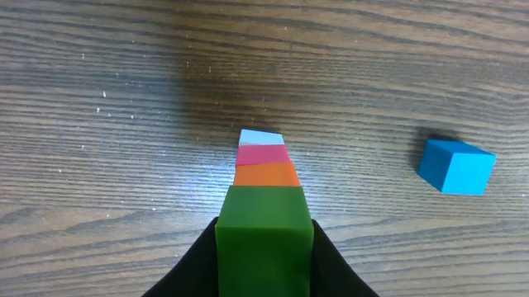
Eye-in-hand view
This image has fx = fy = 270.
### Under 2 inches from my fingertips to the orange cube near (x=264, y=174)? True or false?
True

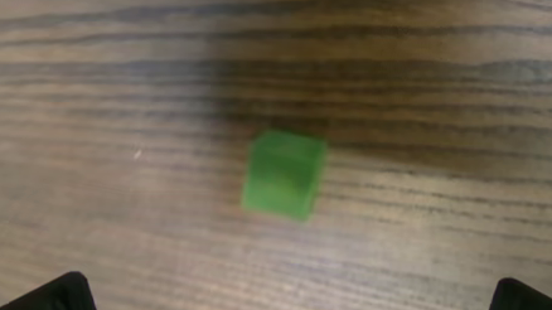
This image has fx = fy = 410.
### Under 1 inch from my fingertips to the small green cube? True or false?
False

